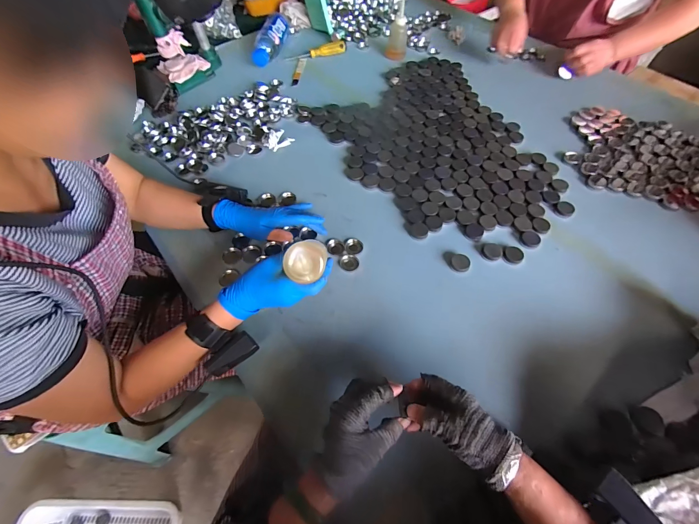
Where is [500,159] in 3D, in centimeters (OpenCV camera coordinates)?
(33.3, -22.6, 66.9)

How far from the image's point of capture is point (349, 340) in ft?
1.623

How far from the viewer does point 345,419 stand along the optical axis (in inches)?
13.33

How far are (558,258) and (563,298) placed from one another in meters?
0.077

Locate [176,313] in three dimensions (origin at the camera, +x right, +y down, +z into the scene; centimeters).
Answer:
(-30.8, 9.2, 54.0)

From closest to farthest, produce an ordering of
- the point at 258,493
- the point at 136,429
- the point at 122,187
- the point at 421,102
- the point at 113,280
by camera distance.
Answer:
the point at 258,493, the point at 113,280, the point at 122,187, the point at 421,102, the point at 136,429

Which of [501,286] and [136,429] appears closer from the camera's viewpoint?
[501,286]

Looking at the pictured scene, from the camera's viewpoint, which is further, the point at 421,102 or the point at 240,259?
the point at 421,102

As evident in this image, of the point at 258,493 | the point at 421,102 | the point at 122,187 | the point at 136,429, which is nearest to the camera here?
the point at 258,493

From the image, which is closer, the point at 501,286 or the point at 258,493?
the point at 258,493

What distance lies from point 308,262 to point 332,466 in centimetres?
23.1

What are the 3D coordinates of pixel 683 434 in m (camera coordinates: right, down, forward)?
(0.448, 0.231, 0.405)

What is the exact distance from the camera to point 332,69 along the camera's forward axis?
34.77 inches

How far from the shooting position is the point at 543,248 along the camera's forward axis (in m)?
0.559

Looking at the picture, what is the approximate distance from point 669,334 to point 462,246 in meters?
0.341

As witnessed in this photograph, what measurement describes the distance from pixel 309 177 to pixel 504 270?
0.438 m

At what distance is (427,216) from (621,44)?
849mm

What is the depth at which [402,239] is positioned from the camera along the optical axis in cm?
57.5

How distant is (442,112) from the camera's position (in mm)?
758

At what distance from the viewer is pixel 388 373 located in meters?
0.475

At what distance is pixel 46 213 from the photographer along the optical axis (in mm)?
364

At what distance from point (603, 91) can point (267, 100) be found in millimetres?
892

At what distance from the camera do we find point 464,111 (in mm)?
760
